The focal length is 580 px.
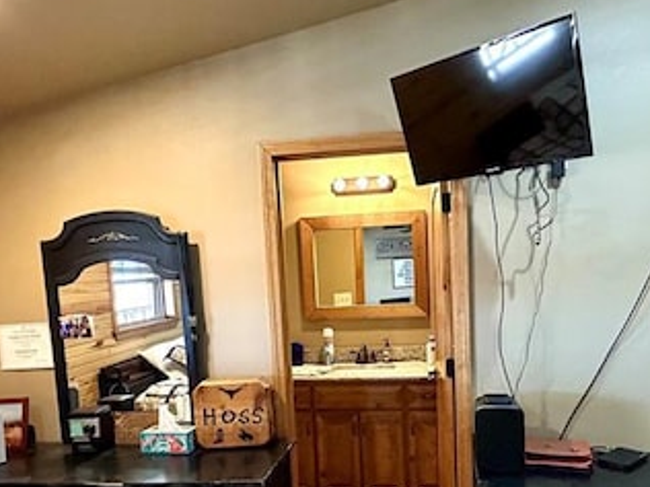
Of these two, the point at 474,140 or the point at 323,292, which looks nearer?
the point at 474,140

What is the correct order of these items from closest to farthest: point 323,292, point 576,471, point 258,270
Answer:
point 576,471 → point 258,270 → point 323,292

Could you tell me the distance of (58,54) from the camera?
7.87 ft

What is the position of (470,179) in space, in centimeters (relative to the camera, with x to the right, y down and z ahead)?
(61, -25, 246)

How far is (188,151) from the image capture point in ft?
8.92

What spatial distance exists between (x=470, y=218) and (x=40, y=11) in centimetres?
169

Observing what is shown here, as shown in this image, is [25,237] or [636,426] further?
[25,237]

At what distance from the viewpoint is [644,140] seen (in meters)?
2.32

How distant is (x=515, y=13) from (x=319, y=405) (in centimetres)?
230

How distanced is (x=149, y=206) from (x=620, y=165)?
2019 mm

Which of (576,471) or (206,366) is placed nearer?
(576,471)

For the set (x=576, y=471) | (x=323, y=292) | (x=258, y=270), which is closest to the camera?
(x=576, y=471)

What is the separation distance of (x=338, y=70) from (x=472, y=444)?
1.69 metres

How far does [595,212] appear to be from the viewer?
7.74ft

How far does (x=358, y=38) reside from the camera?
260 centimetres

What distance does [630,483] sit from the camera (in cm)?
192

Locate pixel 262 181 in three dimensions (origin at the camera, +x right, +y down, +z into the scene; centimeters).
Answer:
(-26, -25, 264)

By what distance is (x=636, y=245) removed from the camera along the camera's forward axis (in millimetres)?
2316

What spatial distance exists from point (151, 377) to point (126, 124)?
1.14m

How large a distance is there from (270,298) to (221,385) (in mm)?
436

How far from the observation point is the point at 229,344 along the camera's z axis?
2647mm

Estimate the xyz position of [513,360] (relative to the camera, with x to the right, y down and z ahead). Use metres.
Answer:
(0.81, 0.51, 2.40)

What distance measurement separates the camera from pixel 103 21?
2228mm
